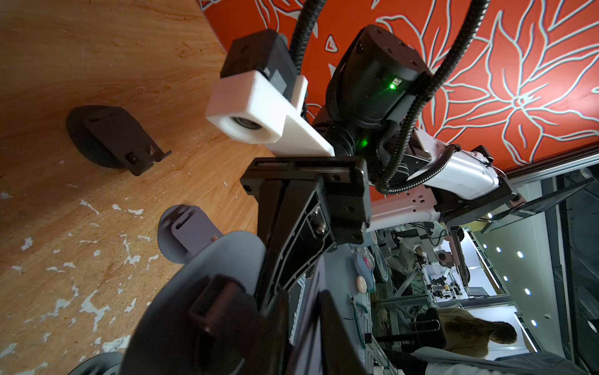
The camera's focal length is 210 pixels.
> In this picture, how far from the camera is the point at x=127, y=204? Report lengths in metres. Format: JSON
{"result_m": 0.267}
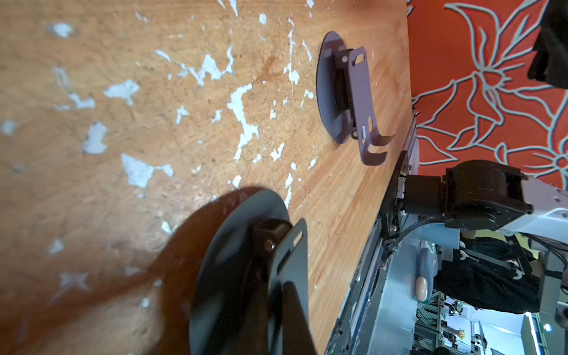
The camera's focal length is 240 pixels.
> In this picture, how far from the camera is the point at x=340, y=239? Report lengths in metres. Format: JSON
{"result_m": 0.231}
